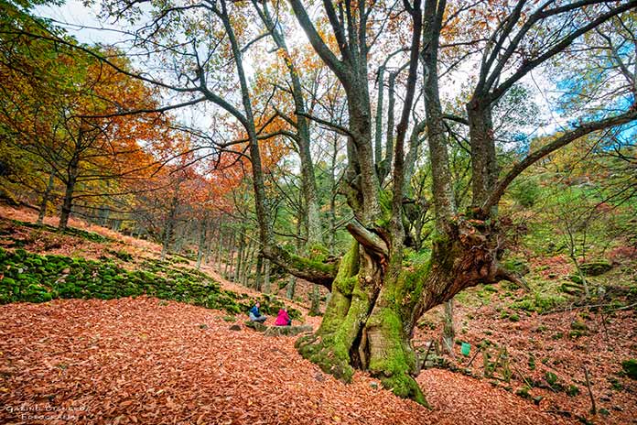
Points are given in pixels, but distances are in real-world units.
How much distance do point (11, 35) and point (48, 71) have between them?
0.69 metres

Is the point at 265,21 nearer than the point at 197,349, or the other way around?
the point at 197,349

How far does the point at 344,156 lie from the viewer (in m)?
15.9

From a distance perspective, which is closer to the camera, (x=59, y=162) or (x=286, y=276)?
(x=59, y=162)

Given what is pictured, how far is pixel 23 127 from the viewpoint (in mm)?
6734

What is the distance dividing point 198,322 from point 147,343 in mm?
2280

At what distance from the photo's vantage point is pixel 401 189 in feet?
13.5

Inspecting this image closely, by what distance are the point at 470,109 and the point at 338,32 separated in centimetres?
272

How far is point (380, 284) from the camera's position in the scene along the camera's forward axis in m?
4.94

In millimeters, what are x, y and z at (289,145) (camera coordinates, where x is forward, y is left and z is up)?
(12789, 1436, 3351)

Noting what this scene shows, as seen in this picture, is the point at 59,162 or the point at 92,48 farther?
the point at 59,162

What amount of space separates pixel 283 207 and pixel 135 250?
8888 mm

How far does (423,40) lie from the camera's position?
5137 mm

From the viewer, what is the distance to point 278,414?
2.62 m

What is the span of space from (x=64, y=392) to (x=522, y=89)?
1471 centimetres

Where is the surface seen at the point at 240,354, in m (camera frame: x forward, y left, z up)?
(4.30, 1.31, -2.38)

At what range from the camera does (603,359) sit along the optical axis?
28.0ft

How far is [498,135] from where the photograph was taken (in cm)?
1051

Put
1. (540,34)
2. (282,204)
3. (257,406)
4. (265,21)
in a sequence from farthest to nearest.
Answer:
1. (282,204)
2. (265,21)
3. (540,34)
4. (257,406)

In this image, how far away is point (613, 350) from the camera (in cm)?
878

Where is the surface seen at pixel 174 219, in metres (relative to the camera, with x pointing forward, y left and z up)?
(16.61, 9.33, -0.44)

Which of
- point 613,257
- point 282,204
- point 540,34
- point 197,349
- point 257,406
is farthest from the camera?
point 282,204

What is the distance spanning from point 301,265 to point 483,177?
12.3 ft
